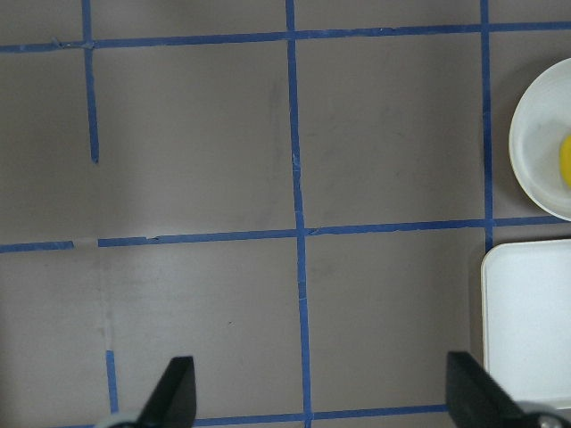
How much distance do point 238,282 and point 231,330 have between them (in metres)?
0.063

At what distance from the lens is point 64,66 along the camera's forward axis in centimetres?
49.8

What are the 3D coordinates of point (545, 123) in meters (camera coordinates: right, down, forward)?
(0.319, -0.112, 0.510)

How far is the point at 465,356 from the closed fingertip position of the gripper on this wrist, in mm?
53

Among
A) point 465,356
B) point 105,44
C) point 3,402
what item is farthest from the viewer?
point 3,402

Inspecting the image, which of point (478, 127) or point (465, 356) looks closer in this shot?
point (465, 356)

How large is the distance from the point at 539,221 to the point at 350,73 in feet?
0.993

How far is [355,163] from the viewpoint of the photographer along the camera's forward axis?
514 mm

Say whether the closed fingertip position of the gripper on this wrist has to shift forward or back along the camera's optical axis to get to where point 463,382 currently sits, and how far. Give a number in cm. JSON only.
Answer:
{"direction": "back", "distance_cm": 2.9}

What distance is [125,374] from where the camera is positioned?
0.529 metres

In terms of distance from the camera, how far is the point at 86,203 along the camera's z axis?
511mm

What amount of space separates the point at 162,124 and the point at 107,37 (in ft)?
0.397

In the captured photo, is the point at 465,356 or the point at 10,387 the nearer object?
the point at 465,356

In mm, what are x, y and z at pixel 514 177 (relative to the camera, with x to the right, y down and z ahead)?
(284, -45, 519)

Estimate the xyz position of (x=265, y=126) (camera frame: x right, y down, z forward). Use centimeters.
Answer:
(-2.7, -10.8, 50.8)

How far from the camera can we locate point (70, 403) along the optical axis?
1.741 feet

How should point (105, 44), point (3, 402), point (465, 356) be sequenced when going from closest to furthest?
point (465, 356) → point (105, 44) → point (3, 402)

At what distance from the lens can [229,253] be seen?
20.44 inches

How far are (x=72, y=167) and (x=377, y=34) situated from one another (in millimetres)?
405

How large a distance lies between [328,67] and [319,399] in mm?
420

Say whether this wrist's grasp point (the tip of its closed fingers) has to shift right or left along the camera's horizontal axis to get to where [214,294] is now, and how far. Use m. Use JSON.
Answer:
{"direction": "left", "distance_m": 0.103}

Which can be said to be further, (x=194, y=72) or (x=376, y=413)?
(x=376, y=413)

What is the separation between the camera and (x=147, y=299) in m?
0.522

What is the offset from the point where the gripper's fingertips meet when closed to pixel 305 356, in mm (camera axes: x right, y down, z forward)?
(12, 125, 371)

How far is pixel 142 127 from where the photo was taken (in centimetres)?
50.5

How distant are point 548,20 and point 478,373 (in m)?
0.542

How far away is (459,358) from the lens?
0.137 m
